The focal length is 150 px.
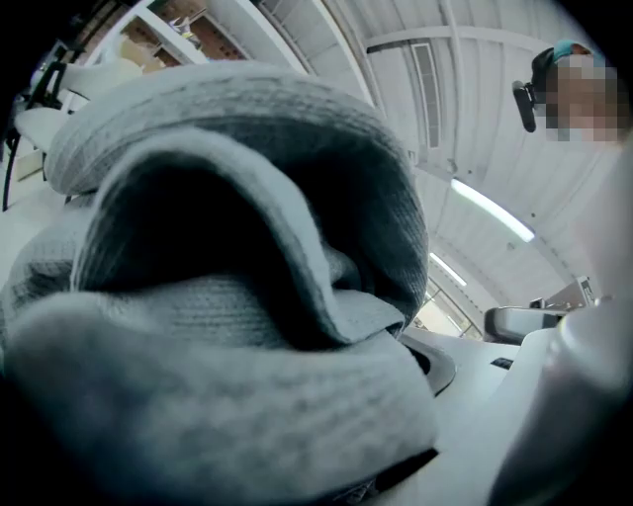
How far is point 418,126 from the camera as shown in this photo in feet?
4.31

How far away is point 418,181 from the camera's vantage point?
2.47 meters
